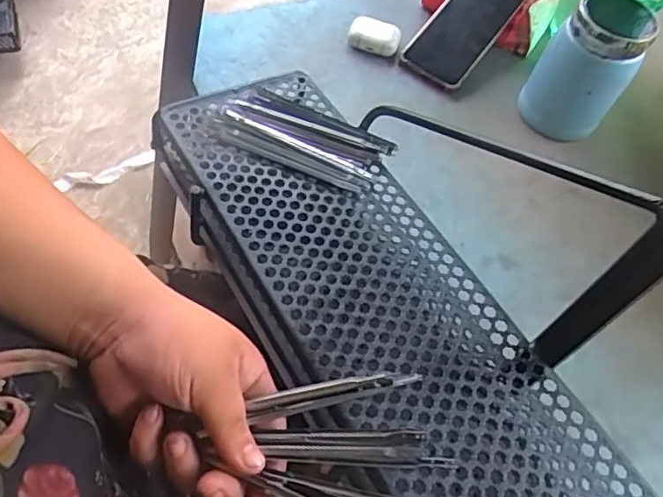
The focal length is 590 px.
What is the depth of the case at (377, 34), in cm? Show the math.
Opposite edges: (349, 28), (399, 44)
Real size ≈ 6.4 cm
Size in pixels = √((399 − 349)² + (44 − 28)²) = 52 px
Distance from the camera = focal length × real size / size in pixels = 590 × 6.4 / 52 = 72.6 cm
